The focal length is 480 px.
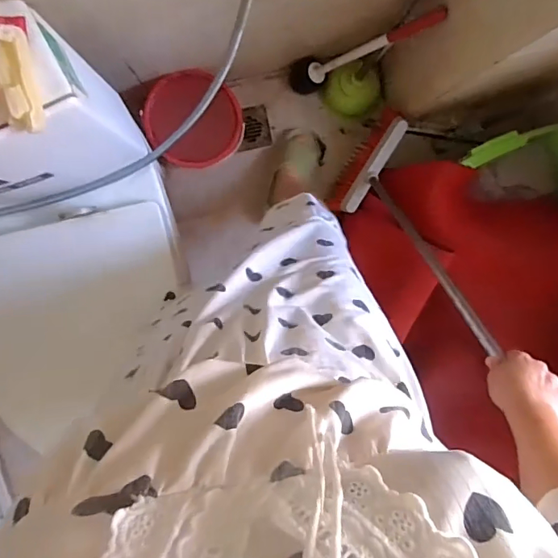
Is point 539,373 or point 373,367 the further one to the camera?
point 539,373

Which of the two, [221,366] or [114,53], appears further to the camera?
[114,53]

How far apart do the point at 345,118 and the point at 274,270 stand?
809 mm

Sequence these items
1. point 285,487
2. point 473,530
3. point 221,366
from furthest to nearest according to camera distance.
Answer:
1. point 221,366
2. point 285,487
3. point 473,530

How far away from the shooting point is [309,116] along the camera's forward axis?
1.306 meters

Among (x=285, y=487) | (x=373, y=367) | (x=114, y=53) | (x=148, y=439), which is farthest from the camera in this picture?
(x=114, y=53)

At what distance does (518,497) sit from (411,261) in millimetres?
932

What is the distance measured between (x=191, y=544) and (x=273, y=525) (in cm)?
3.4

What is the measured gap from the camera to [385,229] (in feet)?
3.812

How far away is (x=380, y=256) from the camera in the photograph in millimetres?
1176

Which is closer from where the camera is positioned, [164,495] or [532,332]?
[164,495]

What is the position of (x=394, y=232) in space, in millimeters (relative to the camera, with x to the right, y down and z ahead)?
(291, -117, 1152)

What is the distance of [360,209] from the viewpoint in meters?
1.186

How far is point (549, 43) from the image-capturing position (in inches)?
34.35

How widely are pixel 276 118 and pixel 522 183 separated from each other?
71.0 centimetres

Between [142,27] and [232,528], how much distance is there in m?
0.912

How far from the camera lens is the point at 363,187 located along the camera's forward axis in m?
1.174

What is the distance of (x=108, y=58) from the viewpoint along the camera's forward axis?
95.0cm

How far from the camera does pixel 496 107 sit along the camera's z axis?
1255 mm

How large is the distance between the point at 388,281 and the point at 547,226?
1.243ft

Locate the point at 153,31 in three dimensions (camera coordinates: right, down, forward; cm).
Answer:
(-23.4, -47.4, 91.2)

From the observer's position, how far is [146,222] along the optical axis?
84.0 cm

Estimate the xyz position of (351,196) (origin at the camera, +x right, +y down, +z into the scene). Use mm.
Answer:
(190, -211, 1184)
